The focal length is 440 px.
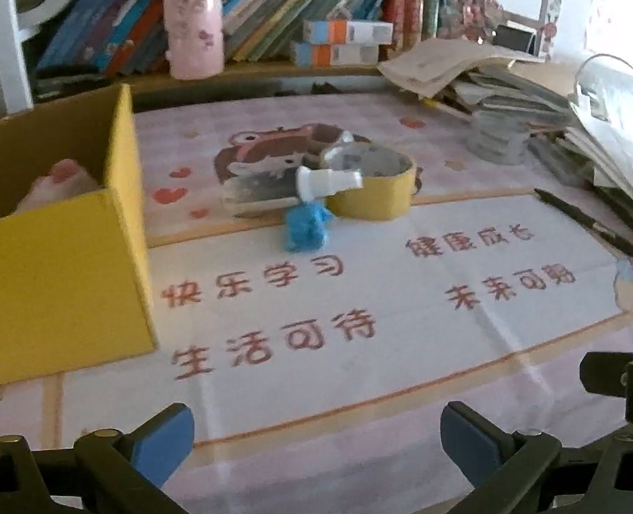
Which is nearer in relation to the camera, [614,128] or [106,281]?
[106,281]

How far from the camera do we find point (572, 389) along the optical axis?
0.253 metres

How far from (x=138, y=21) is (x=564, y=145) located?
66.7cm

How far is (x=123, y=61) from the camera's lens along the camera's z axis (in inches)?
25.05

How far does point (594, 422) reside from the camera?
0.256 metres

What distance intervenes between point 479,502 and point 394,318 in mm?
233

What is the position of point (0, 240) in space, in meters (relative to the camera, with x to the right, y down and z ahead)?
(-0.154, -0.012, 0.177)

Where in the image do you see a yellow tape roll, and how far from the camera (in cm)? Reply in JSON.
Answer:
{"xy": [373, 185], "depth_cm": 37.2}

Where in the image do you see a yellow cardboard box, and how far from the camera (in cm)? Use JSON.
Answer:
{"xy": [2, 272], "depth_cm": 18.7}

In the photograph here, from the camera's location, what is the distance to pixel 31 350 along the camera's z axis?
22.2 centimetres

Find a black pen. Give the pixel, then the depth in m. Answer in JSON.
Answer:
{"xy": [586, 223], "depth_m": 0.415}

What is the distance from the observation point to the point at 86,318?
0.227 metres

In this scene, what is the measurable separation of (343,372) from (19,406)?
206 millimetres

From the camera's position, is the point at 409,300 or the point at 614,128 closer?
the point at 409,300

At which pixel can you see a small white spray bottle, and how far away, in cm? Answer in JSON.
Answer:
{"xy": [325, 181], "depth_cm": 35.2}

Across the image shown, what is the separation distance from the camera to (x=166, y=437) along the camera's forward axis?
0.357 ft

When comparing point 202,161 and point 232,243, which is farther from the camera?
point 202,161

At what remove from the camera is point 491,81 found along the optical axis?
0.586m

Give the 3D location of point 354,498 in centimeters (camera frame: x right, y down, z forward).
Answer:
(2.0, 12.7, 21.0)

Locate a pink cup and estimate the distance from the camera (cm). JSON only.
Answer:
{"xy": [194, 27], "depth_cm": 57.3}

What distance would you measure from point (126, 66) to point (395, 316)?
621 mm

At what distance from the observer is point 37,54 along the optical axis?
58.1 centimetres
